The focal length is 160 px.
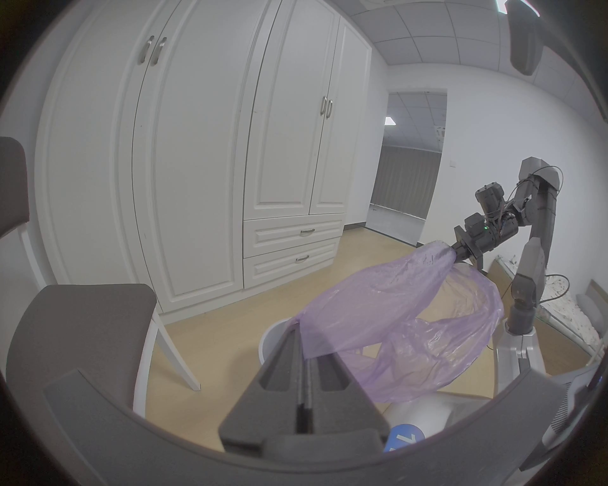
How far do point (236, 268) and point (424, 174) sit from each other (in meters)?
6.494

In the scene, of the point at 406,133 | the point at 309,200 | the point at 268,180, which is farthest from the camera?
the point at 406,133

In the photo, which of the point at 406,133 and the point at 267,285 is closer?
the point at 267,285

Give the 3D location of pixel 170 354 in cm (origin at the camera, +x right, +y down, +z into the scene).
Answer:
(-32.5, 26.9, 28.1)

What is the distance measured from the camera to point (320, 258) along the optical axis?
119.8cm

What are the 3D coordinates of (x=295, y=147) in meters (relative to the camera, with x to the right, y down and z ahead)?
(-0.039, -0.451, 0.699)

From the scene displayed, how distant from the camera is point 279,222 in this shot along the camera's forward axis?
80.5 cm

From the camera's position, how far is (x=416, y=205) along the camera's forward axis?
4779mm

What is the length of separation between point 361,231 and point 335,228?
1504 mm

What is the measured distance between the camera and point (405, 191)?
499.3 cm

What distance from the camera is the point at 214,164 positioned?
50.1cm

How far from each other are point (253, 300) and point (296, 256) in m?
0.357

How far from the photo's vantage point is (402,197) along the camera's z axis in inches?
194.09

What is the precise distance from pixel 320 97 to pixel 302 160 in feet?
1.179

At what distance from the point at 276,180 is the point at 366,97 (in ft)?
3.094

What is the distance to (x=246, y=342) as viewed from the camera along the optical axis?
1.991ft

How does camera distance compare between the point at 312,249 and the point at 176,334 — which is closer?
the point at 176,334

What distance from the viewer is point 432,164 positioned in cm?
462.2

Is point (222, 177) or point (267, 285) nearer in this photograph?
point (222, 177)

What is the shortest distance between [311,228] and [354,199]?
5.305ft

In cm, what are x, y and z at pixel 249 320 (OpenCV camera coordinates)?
(-26.0, 36.9, 72.0)

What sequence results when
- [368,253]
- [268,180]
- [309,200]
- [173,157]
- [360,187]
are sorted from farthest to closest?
1. [360,187]
2. [368,253]
3. [309,200]
4. [268,180]
5. [173,157]

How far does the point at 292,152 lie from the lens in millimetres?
699
